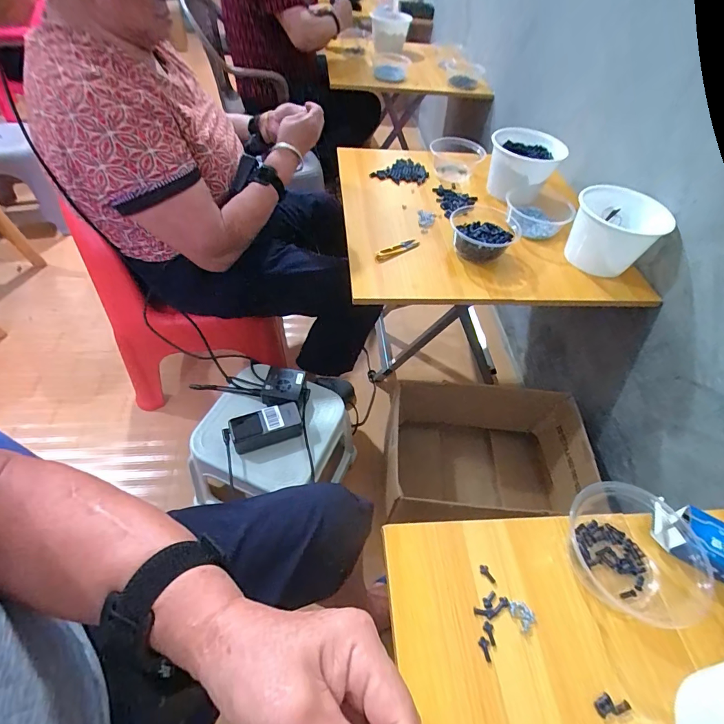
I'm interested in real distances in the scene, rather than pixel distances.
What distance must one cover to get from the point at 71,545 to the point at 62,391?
115.7cm

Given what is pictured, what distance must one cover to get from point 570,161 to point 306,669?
1194 millimetres

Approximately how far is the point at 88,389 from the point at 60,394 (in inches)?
3.13

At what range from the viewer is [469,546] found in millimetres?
453

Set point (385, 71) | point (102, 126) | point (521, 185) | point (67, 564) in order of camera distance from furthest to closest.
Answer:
point (385, 71) → point (521, 185) → point (102, 126) → point (67, 564)

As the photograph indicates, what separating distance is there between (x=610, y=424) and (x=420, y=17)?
202.6 centimetres

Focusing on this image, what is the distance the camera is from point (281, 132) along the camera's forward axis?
0.78 m

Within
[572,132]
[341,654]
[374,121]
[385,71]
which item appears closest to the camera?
[341,654]

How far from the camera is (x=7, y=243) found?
1.51 m

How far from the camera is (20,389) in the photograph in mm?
1183

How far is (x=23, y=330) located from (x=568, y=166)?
173.7 centimetres

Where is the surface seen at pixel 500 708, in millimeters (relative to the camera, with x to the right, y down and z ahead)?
(126, 315, 364)

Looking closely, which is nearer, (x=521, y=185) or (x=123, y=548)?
(x=123, y=548)

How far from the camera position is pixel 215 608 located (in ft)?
0.73

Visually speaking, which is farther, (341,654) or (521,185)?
(521,185)

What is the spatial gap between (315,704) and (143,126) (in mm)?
796

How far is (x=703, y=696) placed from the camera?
36.2 centimetres

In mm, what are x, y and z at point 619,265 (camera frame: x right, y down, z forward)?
(516, -194, 808)

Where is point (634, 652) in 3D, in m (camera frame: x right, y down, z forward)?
(0.272, 0.291, 0.402)

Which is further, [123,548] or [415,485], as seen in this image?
[415,485]

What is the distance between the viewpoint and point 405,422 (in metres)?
1.07

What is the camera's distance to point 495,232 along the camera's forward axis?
2.631 ft

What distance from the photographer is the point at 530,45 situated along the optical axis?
3.908 feet
